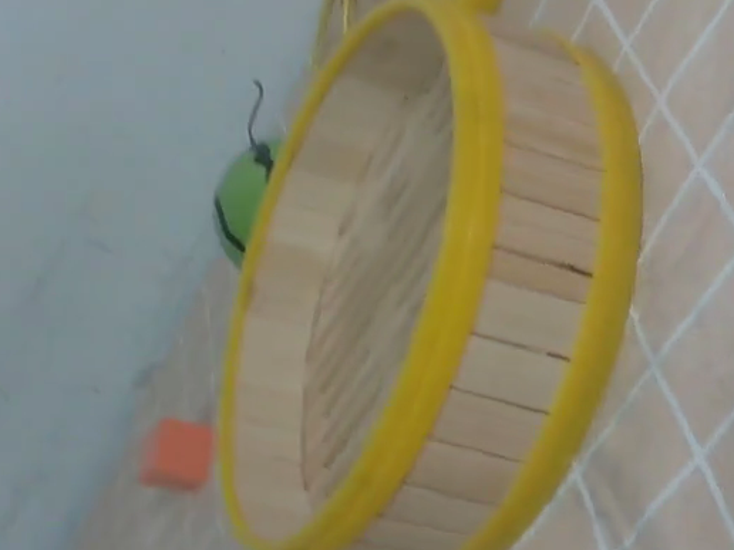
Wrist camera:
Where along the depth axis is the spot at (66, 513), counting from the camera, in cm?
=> 109.9 cm
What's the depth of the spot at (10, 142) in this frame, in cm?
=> 85.6 cm
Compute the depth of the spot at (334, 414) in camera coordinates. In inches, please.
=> 21.1 in
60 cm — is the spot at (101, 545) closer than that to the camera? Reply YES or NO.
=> NO
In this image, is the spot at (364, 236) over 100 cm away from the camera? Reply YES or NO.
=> NO
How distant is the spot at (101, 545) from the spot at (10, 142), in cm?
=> 32.6 cm
